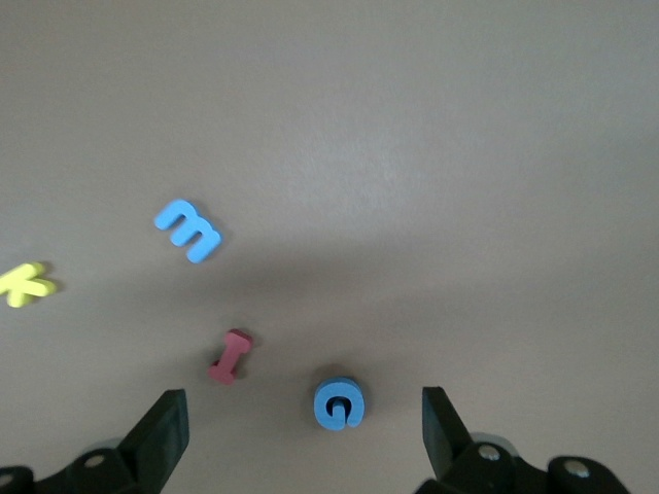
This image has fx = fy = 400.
### Estimate the distance from the camera to the red letter at column 231, row 356. (in mm) Leave out the unit.
241

### Along the viewing direction, how far away is the surface at column 180, row 399 (mm)? Leave out the unit.
145

### How much distance separates the camera from the surface at column 174, row 164 (mm)? Leave out the unit.
238

### Estimate depth: the surface at column 560, row 246. (in mm) Leave out the unit.
248

